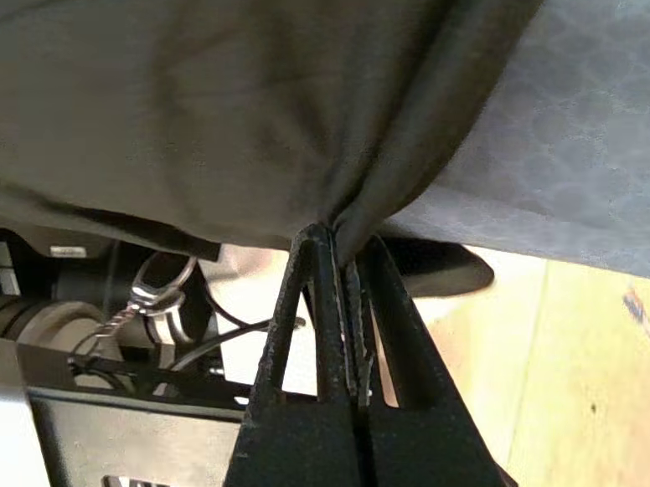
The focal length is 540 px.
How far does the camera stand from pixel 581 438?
2.471 feet

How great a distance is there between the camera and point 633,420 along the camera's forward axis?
0.72 metres

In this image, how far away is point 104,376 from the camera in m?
0.27

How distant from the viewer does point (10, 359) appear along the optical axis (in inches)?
11.15
